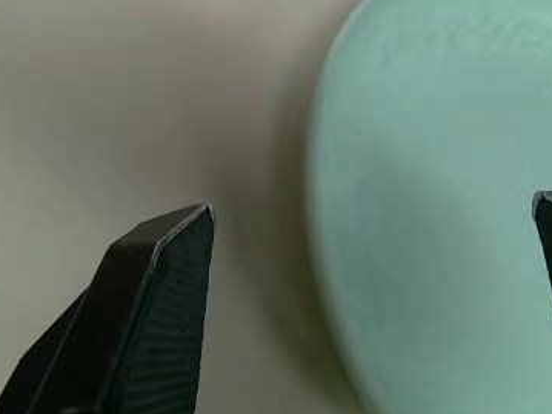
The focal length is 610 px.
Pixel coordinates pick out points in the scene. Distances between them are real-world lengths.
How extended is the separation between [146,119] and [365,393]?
86 millimetres

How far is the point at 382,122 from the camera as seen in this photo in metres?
0.175

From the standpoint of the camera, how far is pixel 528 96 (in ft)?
0.689

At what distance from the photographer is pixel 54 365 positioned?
65 millimetres

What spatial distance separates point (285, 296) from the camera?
148 millimetres

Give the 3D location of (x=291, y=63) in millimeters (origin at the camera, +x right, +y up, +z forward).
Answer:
(5, 43, 181)

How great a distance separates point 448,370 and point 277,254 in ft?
0.172

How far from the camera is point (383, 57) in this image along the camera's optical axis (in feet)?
0.597

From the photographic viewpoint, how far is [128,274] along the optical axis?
7.4 cm

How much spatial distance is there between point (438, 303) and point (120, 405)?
4.47 inches

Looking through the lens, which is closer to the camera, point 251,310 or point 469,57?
point 251,310

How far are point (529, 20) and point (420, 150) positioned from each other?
79 millimetres

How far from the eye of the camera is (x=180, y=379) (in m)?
0.082

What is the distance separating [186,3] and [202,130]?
0.041 meters

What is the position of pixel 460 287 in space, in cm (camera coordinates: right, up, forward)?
(5.1, -2.2, 16.5)

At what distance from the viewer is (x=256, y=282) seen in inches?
5.79

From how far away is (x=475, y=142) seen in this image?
0.630 ft

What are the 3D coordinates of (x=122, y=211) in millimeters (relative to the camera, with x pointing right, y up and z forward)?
(-36, -1, 145)

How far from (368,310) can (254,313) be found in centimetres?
2.9
